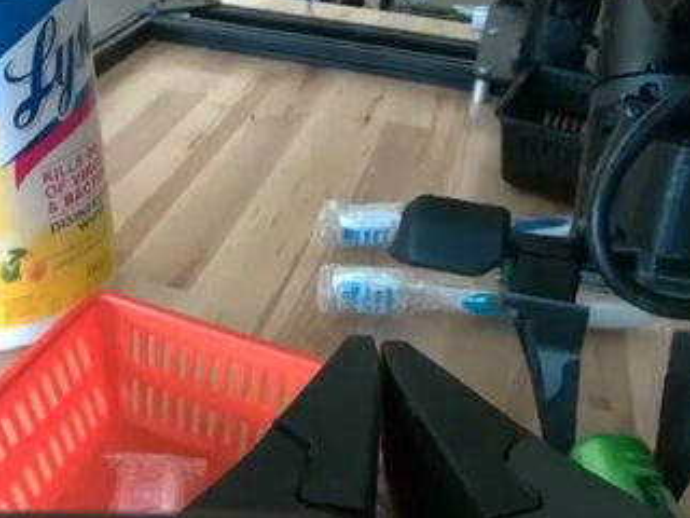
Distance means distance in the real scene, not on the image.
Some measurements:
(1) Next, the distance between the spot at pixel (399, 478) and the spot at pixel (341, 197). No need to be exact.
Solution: around 37 cm
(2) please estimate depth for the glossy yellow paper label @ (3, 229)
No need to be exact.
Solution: around 28 cm
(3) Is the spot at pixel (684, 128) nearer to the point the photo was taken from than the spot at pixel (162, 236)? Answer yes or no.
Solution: yes
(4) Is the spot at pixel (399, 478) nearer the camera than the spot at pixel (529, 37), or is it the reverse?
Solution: the spot at pixel (399, 478)
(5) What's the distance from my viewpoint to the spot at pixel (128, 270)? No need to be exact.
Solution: around 37 cm
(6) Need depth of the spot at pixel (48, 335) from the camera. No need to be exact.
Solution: around 25 cm
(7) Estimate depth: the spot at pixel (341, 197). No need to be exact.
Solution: around 45 cm
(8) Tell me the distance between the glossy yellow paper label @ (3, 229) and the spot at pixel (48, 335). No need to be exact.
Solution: around 6 cm
